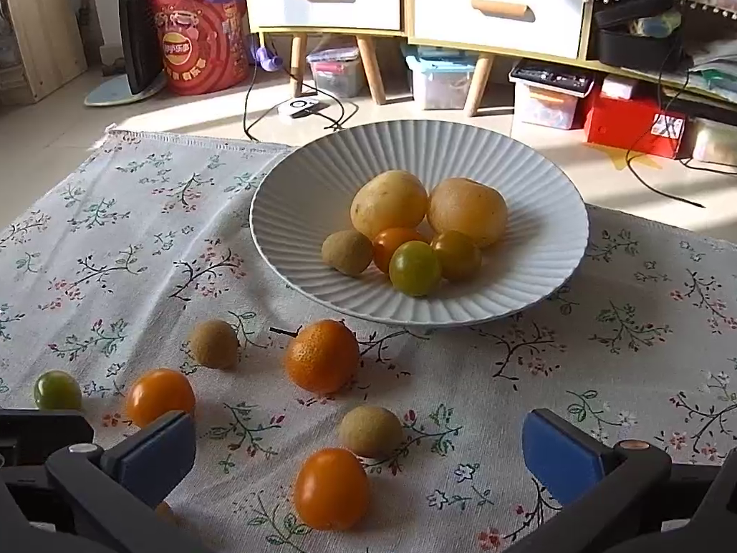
Q: Can you estimate how wide the green tomato seen at (417, 272) actually is? Give it in inches.
A: 1.1 inches
Q: How wide does the small brown round fruit seen at (345, 249) measure? Give it in inches.
A: 1.1 inches
Q: Hey, how wide's the orange tomato seen at (333, 492)? Give it in inches.
A: 1.2 inches
Q: depth of the small brown round fruit seen at (345, 249)
Give it in inches.
A: 11.6 inches
Q: How far does the green tomato seen at (417, 272) lie from the point of view of this shot? Give it in inches.
A: 11.0 inches
Q: What's the depth to the white ribbed plate? Give it in inches.
A: 14.0 inches
